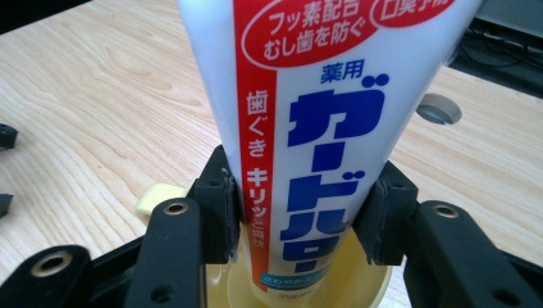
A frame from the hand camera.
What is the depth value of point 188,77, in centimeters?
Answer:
Approximately 33.9 centimeters.
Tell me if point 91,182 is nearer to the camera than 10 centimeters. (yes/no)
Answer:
No.
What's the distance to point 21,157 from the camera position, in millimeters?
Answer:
Approximately 264 millimeters.
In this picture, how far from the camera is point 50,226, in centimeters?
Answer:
Approximately 22.0 centimeters.
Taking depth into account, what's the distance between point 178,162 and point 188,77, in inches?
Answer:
Approximately 5.1 inches.
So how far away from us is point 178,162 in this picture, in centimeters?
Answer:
Approximately 25.8 centimeters.
